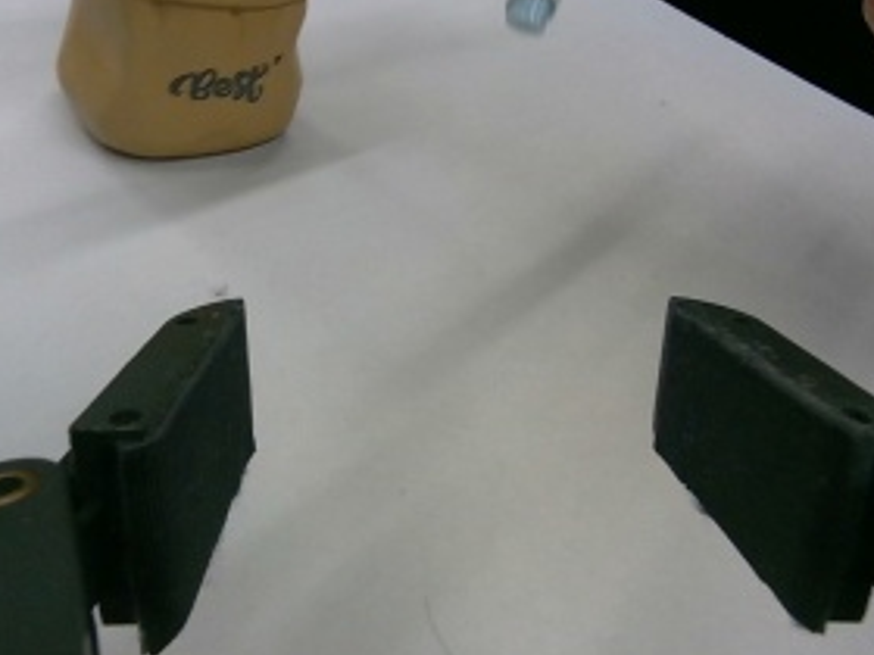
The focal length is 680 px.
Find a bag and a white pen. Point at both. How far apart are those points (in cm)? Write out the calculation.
Bag: at (179, 67), depth ≈ 21.3 cm
White pen: at (525, 7), depth ≈ 14.5 cm
Offset in the image plane ≈ 9.7 cm
Depth offset = 21.3 - 14.5 = 6.8 cm
Distance = sqrt(offset in the image plane^2 + depth offset^2) = sqrt(9.7^2 + 6.8^2) = 11.8 cm
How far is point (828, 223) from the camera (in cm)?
33.6
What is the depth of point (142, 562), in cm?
6.9
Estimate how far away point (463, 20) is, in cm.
39.5
